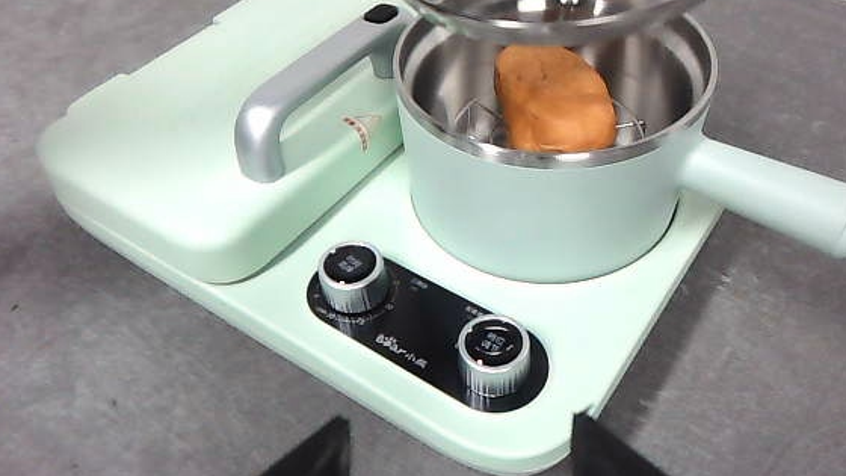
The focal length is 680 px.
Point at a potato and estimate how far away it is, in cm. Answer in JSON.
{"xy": [553, 95], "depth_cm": 32.5}
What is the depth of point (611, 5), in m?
0.370
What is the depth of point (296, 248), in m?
0.376
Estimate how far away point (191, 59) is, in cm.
44.6
